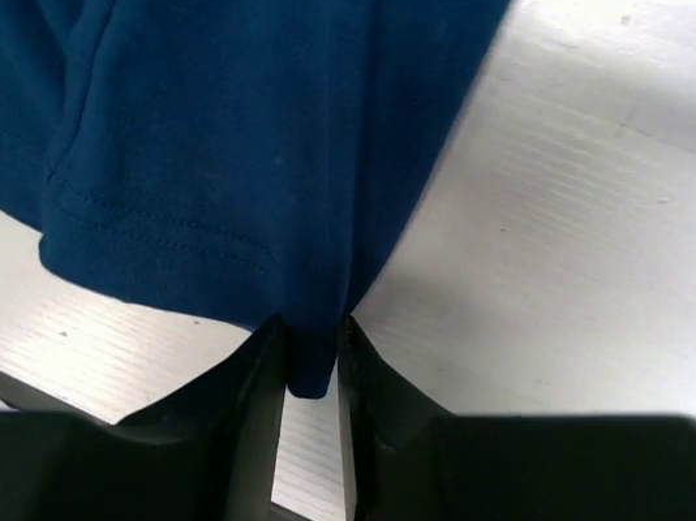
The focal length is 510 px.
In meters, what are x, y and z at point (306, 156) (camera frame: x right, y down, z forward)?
(-0.010, -0.025, 0.125)

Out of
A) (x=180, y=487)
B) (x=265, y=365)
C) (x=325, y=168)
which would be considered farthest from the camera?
(x=325, y=168)

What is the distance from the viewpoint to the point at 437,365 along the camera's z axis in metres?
0.144

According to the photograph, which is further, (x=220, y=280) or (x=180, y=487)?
(x=220, y=280)

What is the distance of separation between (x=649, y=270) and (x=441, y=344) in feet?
0.176

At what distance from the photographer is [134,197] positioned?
141 mm

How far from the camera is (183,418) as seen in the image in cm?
7.4

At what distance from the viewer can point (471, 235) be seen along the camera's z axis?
0.126 meters

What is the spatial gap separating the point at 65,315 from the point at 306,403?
0.093 meters

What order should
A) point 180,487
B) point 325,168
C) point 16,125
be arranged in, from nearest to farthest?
point 180,487 → point 325,168 → point 16,125

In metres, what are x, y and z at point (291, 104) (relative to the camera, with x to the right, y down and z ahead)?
(-0.014, -0.037, 0.122)

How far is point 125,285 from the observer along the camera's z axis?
0.150m

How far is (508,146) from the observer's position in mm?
116

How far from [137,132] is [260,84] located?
0.037 metres

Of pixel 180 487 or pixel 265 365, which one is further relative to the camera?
pixel 265 365

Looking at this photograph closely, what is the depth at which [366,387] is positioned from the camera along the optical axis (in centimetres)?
9.1

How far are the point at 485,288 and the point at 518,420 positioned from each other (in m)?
0.100

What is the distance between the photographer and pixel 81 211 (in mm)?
143

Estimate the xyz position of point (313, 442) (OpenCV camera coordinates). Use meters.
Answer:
(-0.012, 0.061, 0.170)

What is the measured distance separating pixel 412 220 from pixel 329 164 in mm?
25

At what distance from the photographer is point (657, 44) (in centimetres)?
10.1

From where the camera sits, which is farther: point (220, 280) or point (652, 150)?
point (220, 280)

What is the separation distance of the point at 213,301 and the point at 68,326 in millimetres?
68
